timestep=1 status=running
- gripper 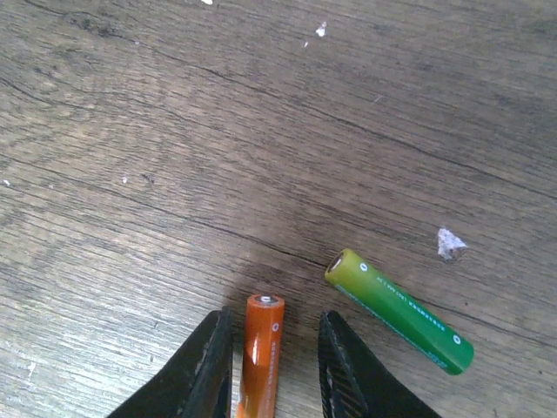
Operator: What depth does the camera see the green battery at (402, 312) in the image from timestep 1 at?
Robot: Looks like 8.7 centimeters.
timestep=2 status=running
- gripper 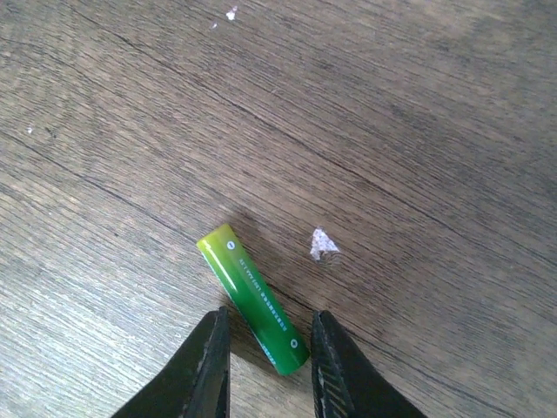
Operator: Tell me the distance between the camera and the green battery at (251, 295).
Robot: 8.9 centimeters.
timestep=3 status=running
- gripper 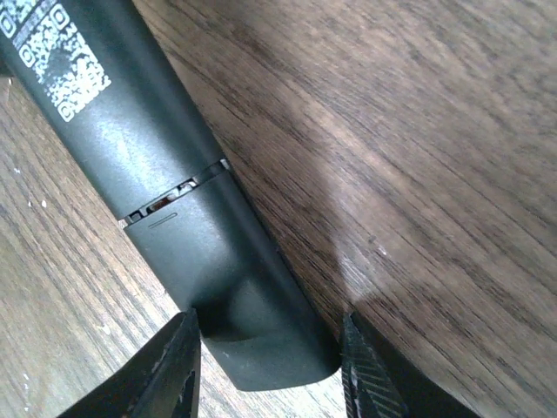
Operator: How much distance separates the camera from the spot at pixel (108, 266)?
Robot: Depth: 15.0 centimeters.
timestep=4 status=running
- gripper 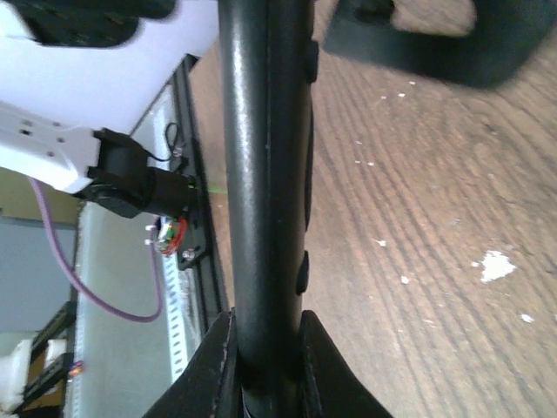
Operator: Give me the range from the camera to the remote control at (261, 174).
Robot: 5.8 centimeters, roughly.
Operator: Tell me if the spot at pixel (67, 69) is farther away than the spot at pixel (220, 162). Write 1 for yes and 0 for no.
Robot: 1
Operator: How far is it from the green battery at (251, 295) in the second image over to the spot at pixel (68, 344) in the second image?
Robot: Best guess: 6.4 centimeters.
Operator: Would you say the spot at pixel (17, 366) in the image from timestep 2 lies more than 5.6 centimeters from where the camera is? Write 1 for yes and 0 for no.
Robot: 1
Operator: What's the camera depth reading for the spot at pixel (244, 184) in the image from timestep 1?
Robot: Maybe 9.6 centimeters.
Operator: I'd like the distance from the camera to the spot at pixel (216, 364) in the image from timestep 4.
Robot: Its depth is about 6.2 centimeters.
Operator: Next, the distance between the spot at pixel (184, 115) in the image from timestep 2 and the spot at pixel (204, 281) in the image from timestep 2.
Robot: The distance is about 4.8 centimeters.
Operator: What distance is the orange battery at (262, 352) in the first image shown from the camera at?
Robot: Close to 9.0 centimeters.
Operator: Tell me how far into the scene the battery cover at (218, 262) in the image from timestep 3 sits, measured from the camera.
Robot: Estimated at 8.4 centimeters.
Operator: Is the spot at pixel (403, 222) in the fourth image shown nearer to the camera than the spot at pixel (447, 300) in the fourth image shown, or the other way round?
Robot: The spot at pixel (447, 300) in the fourth image shown is closer to the camera.
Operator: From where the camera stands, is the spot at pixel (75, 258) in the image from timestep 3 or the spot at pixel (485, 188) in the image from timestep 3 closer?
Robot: I'd say the spot at pixel (485, 188) in the image from timestep 3.
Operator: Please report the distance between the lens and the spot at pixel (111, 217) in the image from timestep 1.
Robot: I'd say 10.0 centimeters.
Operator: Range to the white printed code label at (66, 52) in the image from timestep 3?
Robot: It's roughly 7.4 centimeters from the lens.
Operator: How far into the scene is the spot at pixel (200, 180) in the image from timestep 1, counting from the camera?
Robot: I'd say 9.7 centimeters.
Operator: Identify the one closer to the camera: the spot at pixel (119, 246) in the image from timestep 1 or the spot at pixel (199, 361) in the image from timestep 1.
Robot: Should be the spot at pixel (199, 361) in the image from timestep 1.
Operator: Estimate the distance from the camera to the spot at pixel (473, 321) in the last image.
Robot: Looks like 20.9 centimeters.
